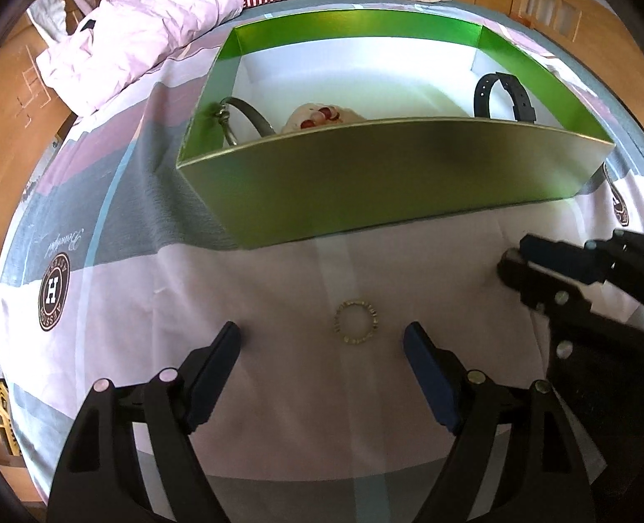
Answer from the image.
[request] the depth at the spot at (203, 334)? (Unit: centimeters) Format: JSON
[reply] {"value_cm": 12.1}
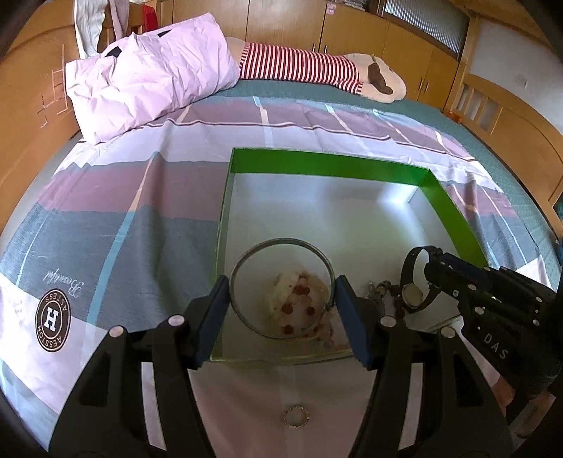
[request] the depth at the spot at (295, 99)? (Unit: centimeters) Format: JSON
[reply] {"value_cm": 56.7}
